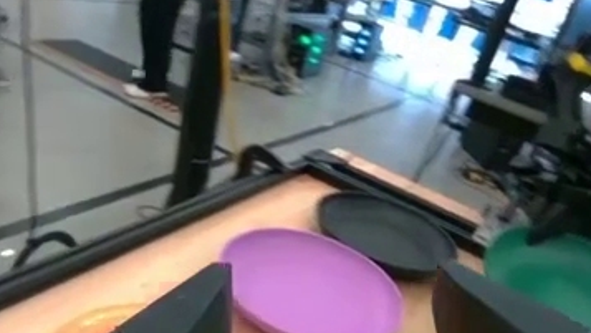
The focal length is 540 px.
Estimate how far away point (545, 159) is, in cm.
63.4
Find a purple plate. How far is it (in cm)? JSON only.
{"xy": [317, 294], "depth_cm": 56.3}
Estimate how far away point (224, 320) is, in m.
0.095
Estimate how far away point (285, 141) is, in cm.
338.9
